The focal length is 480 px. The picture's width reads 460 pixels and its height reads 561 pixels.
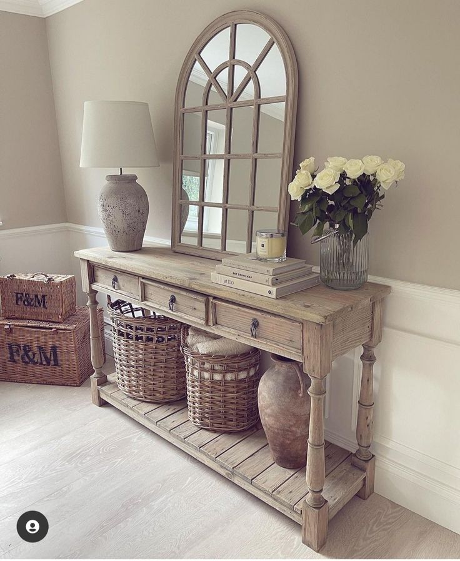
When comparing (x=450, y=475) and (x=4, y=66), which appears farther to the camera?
(x=4, y=66)

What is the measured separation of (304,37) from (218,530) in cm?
186

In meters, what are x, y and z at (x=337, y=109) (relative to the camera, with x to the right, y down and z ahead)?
(0.40, -0.63, 1.79)

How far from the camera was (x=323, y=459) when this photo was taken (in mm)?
1643

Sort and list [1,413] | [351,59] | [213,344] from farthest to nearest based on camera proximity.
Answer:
[1,413], [213,344], [351,59]

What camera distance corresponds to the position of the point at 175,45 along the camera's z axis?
235cm

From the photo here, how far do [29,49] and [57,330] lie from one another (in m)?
1.82

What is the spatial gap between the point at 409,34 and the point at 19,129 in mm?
2520

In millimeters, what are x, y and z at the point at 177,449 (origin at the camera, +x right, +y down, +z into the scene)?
(-242, 777, 2221)

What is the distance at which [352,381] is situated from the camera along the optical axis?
1.97 m

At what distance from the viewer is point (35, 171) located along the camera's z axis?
10.7 feet

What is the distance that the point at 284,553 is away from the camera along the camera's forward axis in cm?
165

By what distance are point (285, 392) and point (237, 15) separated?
1528 mm

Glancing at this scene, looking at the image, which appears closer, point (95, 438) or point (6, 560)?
point (6, 560)

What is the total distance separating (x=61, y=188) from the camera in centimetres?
340

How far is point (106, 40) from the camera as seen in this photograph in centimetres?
273

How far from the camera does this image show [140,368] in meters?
2.38

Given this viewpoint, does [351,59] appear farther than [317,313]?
Yes

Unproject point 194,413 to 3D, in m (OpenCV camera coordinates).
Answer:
(-0.16, 0.60, 2.20)

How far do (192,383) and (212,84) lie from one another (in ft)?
4.37

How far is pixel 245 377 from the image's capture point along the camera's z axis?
2107 mm

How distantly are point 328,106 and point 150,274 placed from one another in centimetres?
96

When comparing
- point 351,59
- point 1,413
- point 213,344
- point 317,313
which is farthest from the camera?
point 1,413
